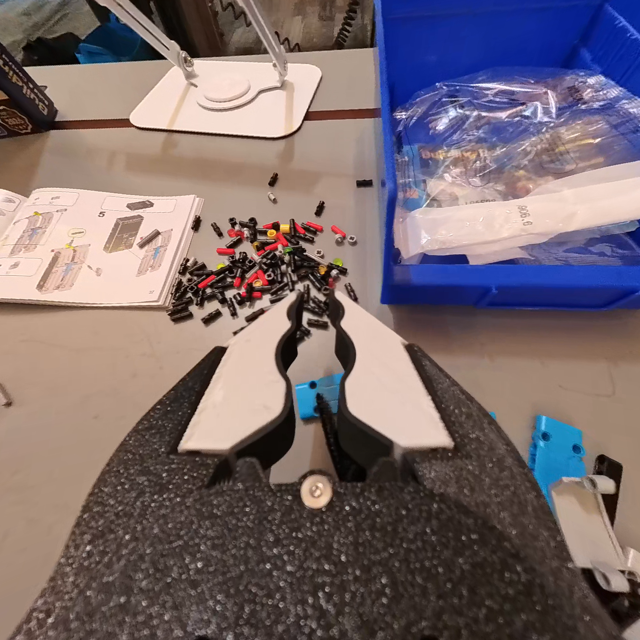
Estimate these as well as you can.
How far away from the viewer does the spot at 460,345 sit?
19.1 centimeters.
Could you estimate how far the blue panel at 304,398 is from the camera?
17.5 centimeters.
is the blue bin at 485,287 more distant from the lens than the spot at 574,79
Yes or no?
No.
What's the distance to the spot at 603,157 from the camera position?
18.9 centimeters.
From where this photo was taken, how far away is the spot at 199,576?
4.1 centimeters.
